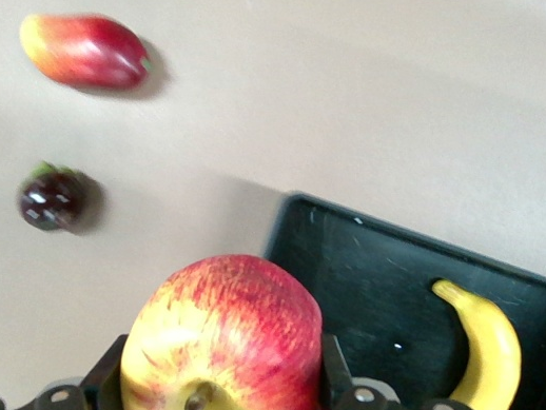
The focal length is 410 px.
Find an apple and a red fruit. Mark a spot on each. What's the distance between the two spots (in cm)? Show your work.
Apple: at (220, 358), depth ≈ 11.7 cm
Red fruit: at (80, 51), depth ≈ 35.2 cm
Offset across the image ≈ 22.8 cm
Depth offset = 35.2 - 11.7 = 23.5 cm
Straight-line distance = √(offset across the image² + depth offset²) = √(22.8² + 23.5²) = 32.7 cm
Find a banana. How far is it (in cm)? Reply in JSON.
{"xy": [487, 386], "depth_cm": 37.1}
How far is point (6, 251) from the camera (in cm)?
43.9
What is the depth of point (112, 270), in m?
0.430
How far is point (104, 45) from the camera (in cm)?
35.1
